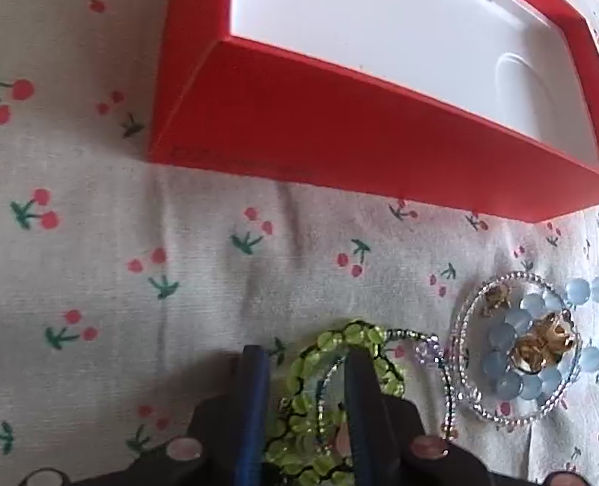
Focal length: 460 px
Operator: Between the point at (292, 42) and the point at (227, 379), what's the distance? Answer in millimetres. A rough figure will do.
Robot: 84 millimetres.
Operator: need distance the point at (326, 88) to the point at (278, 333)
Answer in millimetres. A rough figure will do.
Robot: 67 millimetres.
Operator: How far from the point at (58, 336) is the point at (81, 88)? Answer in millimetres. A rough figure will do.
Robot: 62 millimetres.
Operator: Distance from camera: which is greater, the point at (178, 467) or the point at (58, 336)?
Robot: The point at (58, 336).
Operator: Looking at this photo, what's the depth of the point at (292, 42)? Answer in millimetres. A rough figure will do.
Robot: 101 millimetres.
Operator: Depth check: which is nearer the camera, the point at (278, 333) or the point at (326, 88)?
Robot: The point at (326, 88).
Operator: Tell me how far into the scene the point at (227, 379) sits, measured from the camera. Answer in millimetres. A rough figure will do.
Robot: 113 millimetres.
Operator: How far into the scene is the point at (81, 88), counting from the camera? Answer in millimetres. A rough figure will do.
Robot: 105 millimetres.
